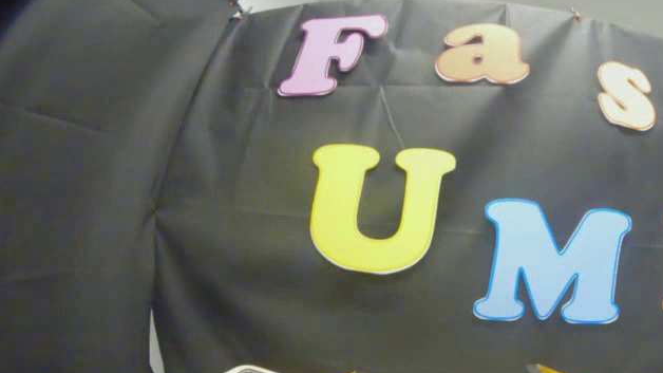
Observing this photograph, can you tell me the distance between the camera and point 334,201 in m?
0.836

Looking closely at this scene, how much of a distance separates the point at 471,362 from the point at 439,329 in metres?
0.128

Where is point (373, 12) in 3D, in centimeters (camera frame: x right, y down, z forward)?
(8.7, -67.4, 100.6)

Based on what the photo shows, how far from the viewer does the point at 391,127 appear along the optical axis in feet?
2.773

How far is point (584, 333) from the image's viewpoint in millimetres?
546

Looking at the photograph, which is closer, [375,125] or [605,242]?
[605,242]

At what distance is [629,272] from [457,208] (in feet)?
1.544

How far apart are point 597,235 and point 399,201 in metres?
0.487

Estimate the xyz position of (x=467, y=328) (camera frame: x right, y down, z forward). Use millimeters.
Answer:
(297, 370, 662)

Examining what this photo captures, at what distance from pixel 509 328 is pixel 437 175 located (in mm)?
445

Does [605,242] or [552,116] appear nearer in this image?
[605,242]

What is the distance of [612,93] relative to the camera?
653mm

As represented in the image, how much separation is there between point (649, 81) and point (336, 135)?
942 mm

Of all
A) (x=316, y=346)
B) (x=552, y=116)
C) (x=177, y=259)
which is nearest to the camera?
(x=552, y=116)

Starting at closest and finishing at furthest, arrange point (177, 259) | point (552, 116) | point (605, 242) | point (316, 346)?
point (605, 242) → point (552, 116) → point (316, 346) → point (177, 259)

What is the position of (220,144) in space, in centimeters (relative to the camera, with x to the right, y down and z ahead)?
(-35.6, -15.4, 101.5)

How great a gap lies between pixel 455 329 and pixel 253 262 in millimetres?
558

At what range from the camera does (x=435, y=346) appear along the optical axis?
2.237 feet

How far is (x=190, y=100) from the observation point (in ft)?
3.567

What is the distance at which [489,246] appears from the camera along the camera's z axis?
2.234ft

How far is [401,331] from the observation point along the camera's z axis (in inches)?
28.27

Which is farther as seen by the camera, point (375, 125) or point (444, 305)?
point (375, 125)

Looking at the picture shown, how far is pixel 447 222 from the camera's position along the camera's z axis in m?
0.731
